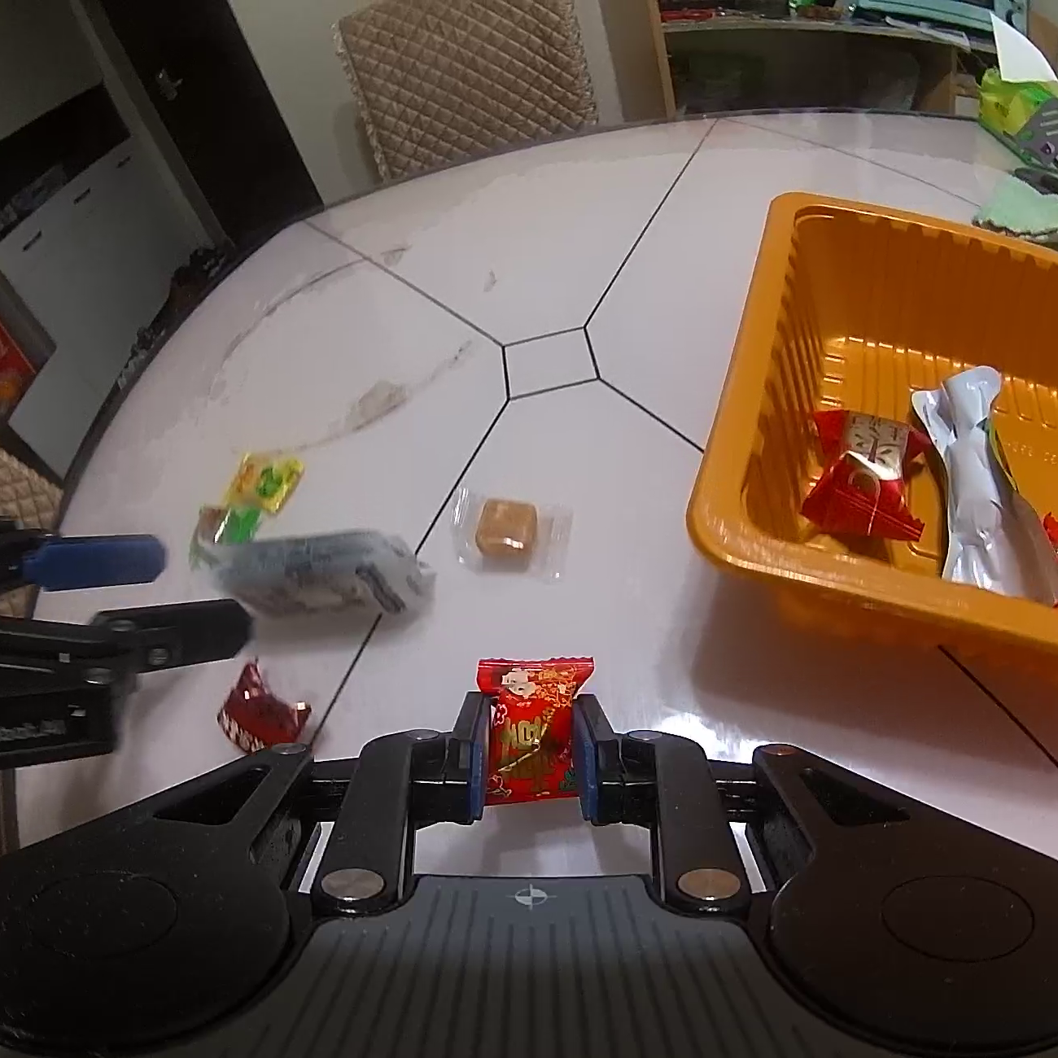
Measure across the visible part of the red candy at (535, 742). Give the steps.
Real size: about 3.4 cm
Opposite edges: (534, 660), (536, 801)
Apparent size = sqrt((536 - 534)^2 + (801 - 660)^2) = 141 px
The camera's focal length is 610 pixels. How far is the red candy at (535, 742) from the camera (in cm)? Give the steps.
Depth = focal length * real size / apparent size = 610 * 3.4 / 141 = 14.7 cm
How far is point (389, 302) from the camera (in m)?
0.369
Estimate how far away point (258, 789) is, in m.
0.074
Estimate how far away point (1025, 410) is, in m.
0.209
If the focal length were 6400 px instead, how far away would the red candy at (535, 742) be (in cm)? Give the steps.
Depth = focal length * real size / apparent size = 6400 * 3.4 / 141 = 154.3 cm
